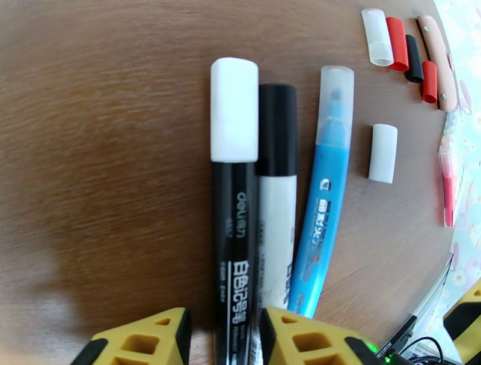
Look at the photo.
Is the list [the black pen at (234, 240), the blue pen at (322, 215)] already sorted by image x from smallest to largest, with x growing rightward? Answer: Yes.
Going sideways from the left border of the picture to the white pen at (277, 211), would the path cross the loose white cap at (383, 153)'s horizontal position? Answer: No.
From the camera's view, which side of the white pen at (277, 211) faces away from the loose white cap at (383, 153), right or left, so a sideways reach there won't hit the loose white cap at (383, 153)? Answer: Left.
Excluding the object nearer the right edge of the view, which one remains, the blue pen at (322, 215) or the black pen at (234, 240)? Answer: The black pen.
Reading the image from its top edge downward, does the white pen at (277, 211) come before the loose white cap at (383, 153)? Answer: No.
